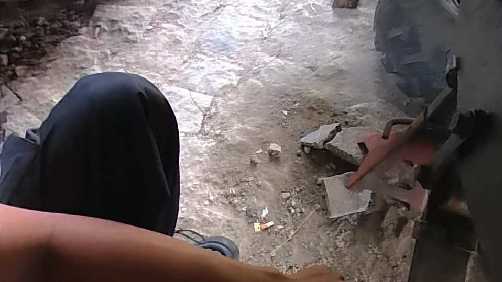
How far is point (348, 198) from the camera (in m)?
0.730
